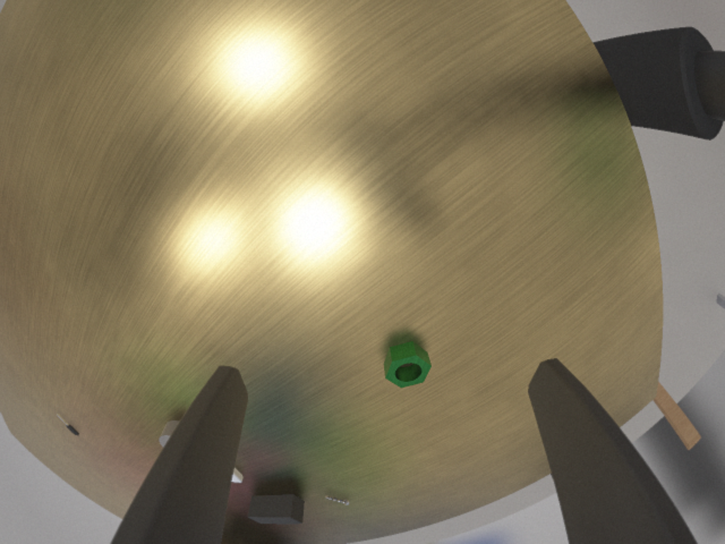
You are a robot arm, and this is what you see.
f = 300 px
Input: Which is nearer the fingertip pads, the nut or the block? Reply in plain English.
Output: Of the nut and the block, the one with less distance to the fingertips is the nut.
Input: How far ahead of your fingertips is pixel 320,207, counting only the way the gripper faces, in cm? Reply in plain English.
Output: Moving straight along its axis, the tool tip reaches the level of pixel 320,207 after 8.2 cm.
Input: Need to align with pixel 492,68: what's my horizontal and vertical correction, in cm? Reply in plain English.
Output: The gripper is lined up with pixel 492,68 once it moves 5.3 cm to the right and 10.3 cm up.
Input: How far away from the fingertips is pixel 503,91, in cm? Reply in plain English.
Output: Measured from the fingertips, pixel 503,91 is 14.0 cm away.
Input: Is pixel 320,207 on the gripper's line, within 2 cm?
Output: No
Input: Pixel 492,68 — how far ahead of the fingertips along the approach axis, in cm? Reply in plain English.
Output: Measured along the approach axis, the fingertips are short of pixel 492,68 by 8.7 cm.
